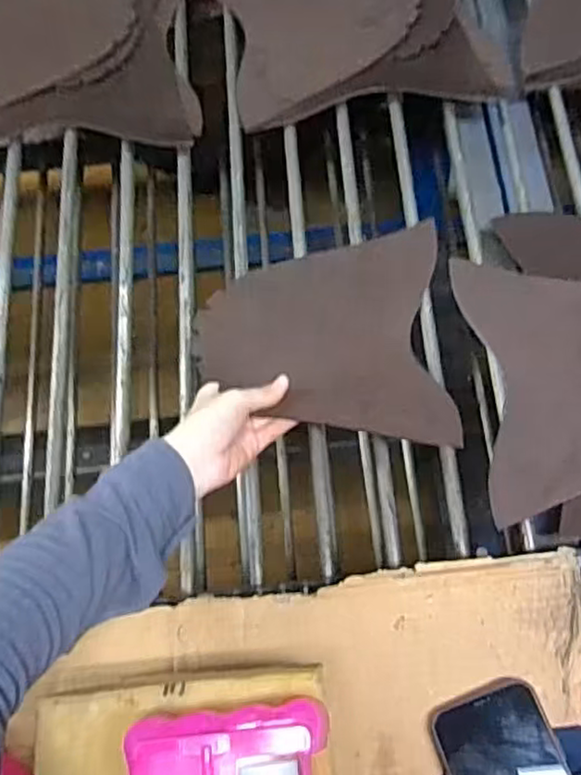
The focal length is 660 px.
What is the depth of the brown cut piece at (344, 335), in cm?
59.7
